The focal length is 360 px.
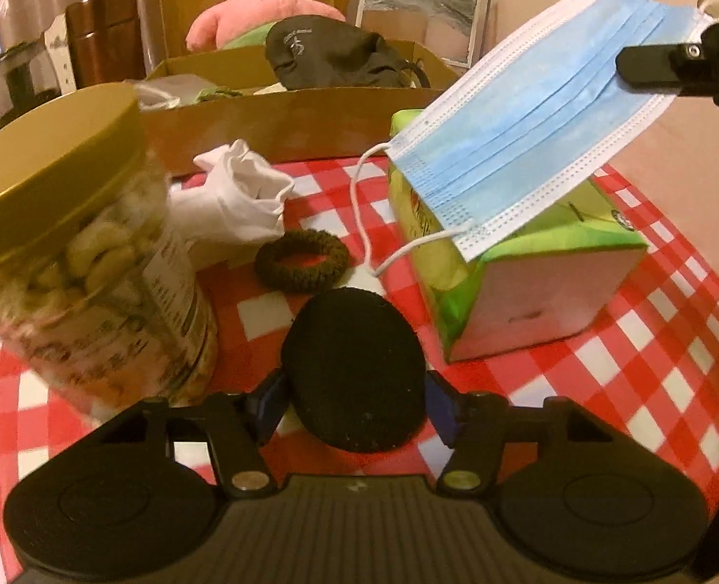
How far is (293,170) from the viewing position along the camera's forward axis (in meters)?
0.284

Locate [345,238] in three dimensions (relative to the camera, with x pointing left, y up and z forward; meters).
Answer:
(0.009, 0.035, 0.235)

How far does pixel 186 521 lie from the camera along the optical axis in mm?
46

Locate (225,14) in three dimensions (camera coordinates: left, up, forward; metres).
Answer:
(0.183, 0.381, 0.361)

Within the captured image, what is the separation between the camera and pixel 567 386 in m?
0.171

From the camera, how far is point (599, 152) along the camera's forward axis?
0.376ft

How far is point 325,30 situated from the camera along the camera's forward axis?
263mm

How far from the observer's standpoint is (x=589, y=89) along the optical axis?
116 mm

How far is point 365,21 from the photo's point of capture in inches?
17.81

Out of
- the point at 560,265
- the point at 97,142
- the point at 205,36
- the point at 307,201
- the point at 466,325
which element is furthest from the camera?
the point at 205,36

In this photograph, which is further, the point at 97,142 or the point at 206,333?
the point at 206,333

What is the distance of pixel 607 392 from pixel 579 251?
0.104 meters

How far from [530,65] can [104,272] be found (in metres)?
0.195

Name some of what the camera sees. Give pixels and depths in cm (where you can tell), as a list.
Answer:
- dark hair tie (302, 260)
- white cloth (236, 201): 17.7 cm
- jar (90, 254): 8.3 cm

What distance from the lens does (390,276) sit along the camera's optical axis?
8.44 inches

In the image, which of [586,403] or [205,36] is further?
[205,36]

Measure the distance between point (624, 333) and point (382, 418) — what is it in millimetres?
182

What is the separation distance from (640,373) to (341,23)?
384 millimetres
